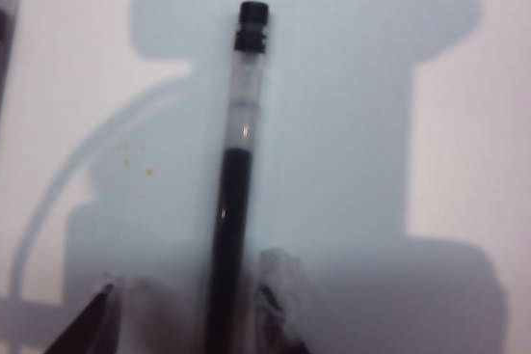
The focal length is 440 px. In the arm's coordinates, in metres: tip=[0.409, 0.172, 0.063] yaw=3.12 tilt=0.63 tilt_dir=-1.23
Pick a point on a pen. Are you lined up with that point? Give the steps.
Pen: at (237, 181)
Going straight down, the gripper lands at: (209, 271)
Gap right in the image: about 0.007 m
Gap up in the image: about 0.022 m
Image right, in the arm's axes = (cos(yaw), sin(yaw)) = (cos(3.12), sin(3.12)) = (-1.000, 0.022)
Image up, in the arm's axes = (-sin(yaw), cos(yaw)) = (-0.022, -1.000)
Move = gap right * image right + gap up * image up = 0.007 * (-1.000, 0.022) + 0.022 * (-0.022, -1.000) = (-0.007, -0.022) m
Target = tip + move = (0.409, 0.172) + (-0.007, -0.022) = (0.402, 0.150) m
Distance to move = sqrt((-0.007)^2 + (-0.022)^2) = 0.023 m
Lined up (within 0.02 m)? 0.023 >= 0.02, so no
